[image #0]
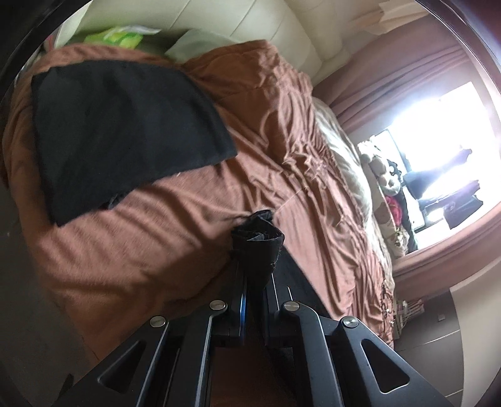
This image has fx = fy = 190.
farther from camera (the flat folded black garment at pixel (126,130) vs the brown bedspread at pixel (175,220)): the brown bedspread
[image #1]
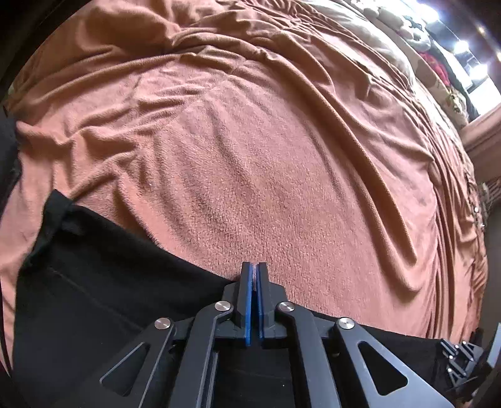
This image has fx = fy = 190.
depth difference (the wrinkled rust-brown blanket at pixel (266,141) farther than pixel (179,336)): 9.3 cm
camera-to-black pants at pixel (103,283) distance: 9.1 cm
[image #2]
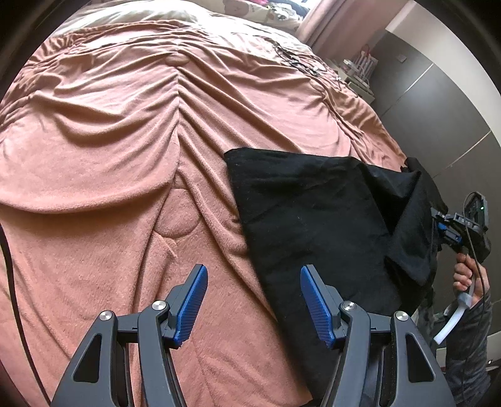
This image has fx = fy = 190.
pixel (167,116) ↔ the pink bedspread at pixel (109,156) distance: 9.6 cm
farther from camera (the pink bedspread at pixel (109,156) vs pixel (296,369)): the pink bedspread at pixel (109,156)
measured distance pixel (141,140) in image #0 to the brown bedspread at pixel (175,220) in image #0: 10.4 cm
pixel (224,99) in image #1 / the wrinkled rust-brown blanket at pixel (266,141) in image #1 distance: 6.2 cm
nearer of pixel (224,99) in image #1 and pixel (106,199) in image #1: pixel (106,199) in image #1
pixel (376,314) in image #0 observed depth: 62.6 cm
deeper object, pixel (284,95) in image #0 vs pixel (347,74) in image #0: pixel (347,74) in image #0
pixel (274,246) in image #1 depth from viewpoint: 13.1 cm
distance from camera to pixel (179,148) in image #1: 13.3 cm
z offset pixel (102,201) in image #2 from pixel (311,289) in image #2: 4.6 cm
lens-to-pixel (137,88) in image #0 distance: 17.8 cm
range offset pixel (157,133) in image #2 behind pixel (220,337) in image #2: 6.5 cm
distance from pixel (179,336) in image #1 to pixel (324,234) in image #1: 12.4 cm
